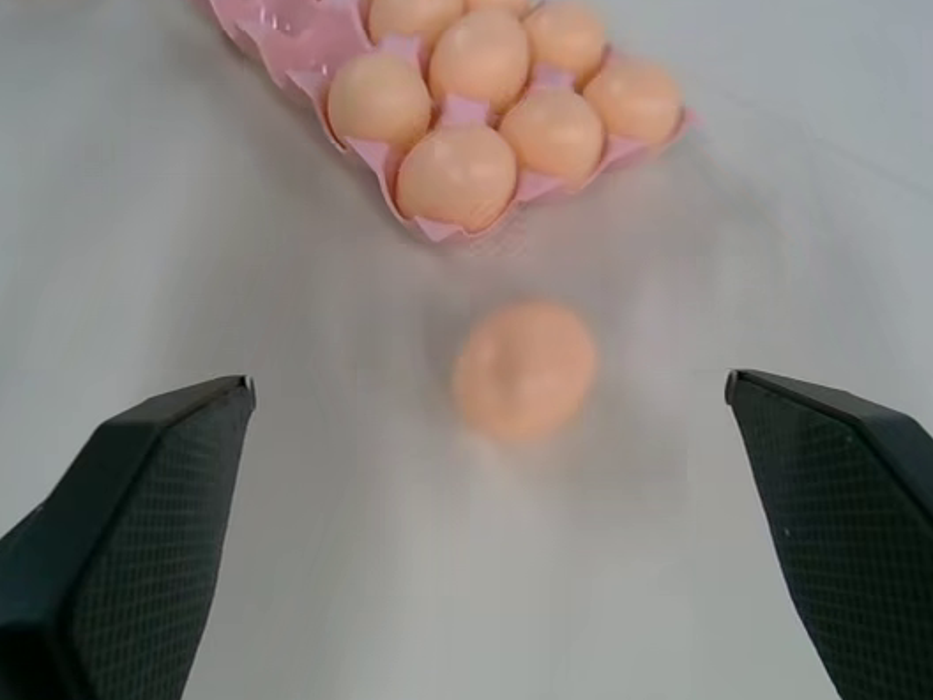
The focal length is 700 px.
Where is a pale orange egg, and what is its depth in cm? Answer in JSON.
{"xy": [523, 380], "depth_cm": 20.1}
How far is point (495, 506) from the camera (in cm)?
20.6
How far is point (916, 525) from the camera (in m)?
0.063
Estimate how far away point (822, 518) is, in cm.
7.8
